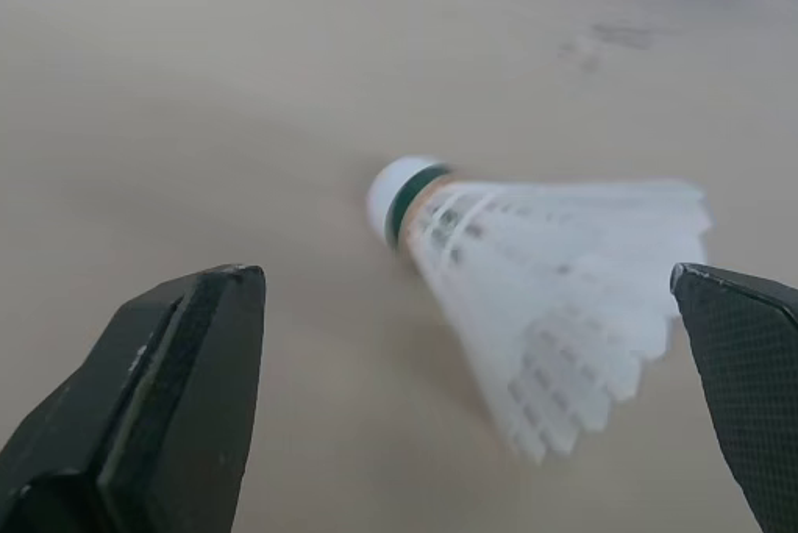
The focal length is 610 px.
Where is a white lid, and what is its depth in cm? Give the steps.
Location: (392, 178)
Edge pixels: (372, 223), (418, 157)
Apparent size = √((418 - 372)² + (223 - 157)²) = 80 px
Actual size ≈ 2.3 cm
Depth = focal length · actual size / apparent size = 610 · 2.3 / 80 = 17.5 cm
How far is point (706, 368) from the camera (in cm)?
9.2
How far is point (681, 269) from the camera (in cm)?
10.0
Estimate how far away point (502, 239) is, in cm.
14.2
